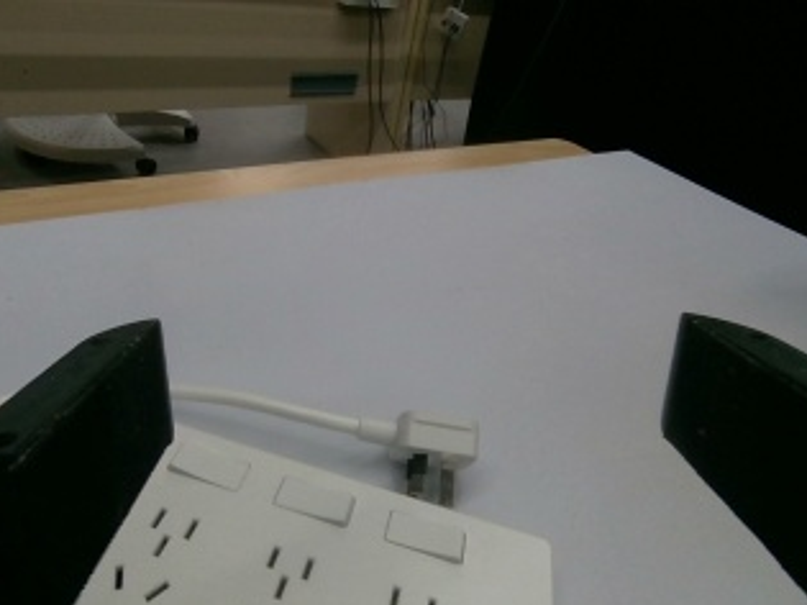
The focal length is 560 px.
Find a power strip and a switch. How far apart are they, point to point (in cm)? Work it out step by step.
Power strip: at (254, 537), depth ≈ 20.0 cm
Switch: at (436, 539), depth ≈ 20.7 cm
Difference across the image ≈ 6.7 cm
Depth difference = 20.7 - 20.0 = 0.7 cm
Straight-line distance = √(difference across the image² + depth difference²) = √(6.7² + 0.7²) = 6.7 cm
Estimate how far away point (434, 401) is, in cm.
30.2
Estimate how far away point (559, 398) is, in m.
0.318
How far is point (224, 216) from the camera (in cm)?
42.6
